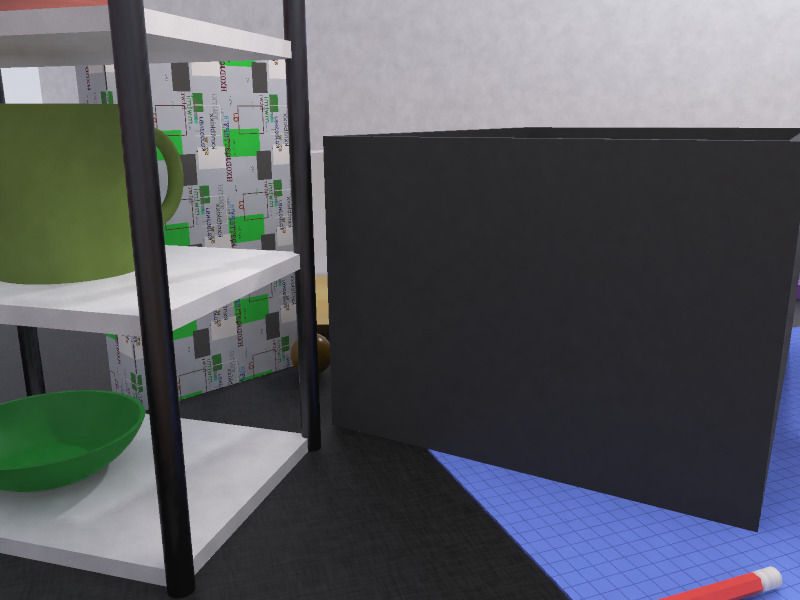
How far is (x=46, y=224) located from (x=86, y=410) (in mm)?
179

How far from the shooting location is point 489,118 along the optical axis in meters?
3.531

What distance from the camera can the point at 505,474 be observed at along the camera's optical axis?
478mm

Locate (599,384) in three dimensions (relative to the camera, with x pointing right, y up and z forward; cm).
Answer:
(12.3, -5.2, 43.9)

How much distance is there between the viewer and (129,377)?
59.0 cm

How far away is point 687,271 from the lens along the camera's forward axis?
0.398 m

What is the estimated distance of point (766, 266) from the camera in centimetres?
37.7

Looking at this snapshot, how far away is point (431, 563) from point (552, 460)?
121 millimetres

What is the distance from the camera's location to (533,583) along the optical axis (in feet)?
1.211

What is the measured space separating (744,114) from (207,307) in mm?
3191

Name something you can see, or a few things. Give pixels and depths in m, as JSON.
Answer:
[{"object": "mug", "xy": [69, 193], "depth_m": 0.389}]

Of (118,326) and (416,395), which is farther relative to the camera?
(416,395)

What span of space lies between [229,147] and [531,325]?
0.308m

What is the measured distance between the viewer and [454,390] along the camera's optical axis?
19.40 inches

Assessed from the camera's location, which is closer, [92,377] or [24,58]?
[24,58]

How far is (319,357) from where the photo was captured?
2.129 feet

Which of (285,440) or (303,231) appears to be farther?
(285,440)

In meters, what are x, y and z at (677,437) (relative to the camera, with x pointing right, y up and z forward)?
(0.164, -0.081, 0.421)
